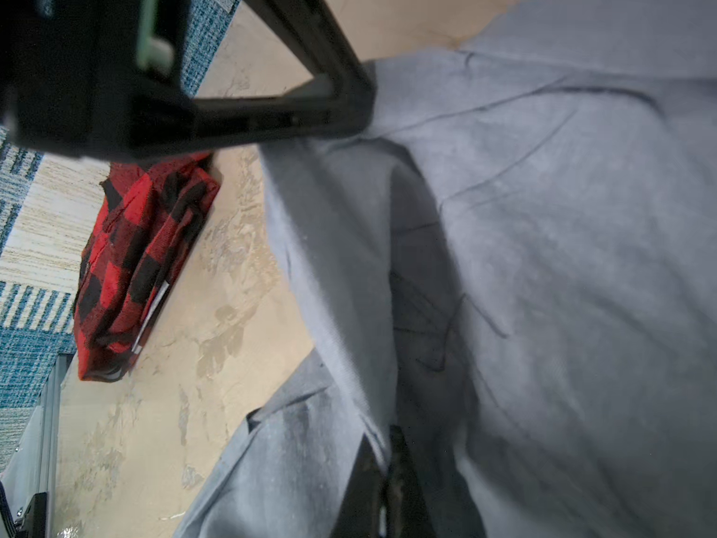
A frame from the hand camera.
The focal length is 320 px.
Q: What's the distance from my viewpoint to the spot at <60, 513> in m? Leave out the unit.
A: 0.355
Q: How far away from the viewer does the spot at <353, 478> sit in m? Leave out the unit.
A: 0.073
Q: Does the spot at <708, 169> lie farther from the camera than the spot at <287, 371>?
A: No.
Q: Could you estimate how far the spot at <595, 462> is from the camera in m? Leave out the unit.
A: 0.080
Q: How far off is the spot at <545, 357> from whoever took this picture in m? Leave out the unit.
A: 0.087
